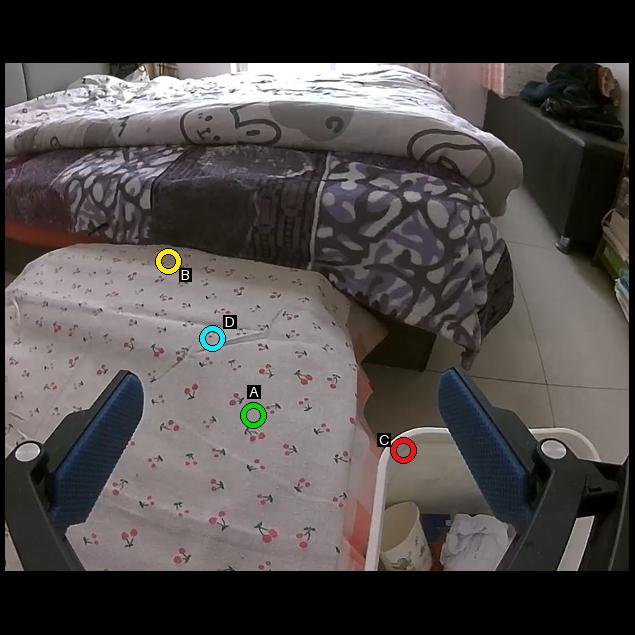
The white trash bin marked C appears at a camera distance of 11.8 inches.
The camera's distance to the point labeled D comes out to 14.7 inches.
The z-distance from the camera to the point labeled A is 12.2 inches.
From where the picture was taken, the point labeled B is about 18.8 inches away.
